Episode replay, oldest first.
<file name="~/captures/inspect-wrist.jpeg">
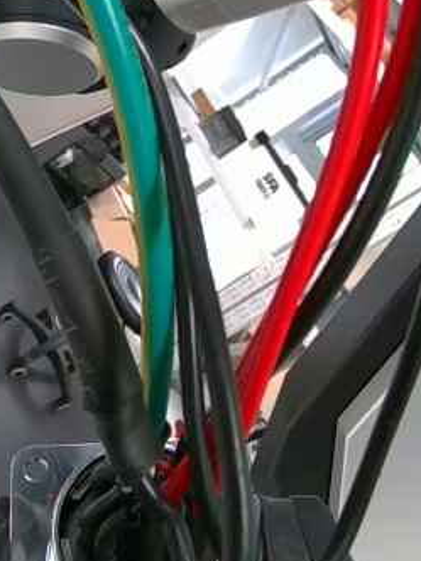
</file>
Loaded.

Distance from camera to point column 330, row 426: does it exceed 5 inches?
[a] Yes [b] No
a
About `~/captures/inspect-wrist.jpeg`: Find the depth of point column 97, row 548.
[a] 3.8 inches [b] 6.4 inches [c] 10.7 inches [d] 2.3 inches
a
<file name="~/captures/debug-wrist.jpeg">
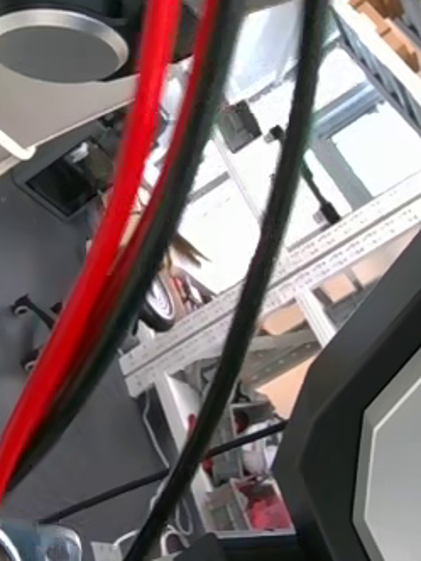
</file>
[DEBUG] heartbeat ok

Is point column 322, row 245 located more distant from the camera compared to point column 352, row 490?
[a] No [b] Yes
b
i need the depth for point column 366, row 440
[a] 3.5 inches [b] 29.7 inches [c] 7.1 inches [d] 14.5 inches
c
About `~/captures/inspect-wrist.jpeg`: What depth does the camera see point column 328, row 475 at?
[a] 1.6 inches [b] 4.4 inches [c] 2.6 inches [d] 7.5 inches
d
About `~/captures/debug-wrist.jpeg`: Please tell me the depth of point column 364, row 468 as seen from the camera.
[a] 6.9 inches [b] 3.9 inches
a
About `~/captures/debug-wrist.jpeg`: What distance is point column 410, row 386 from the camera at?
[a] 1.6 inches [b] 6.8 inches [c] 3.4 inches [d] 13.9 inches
b
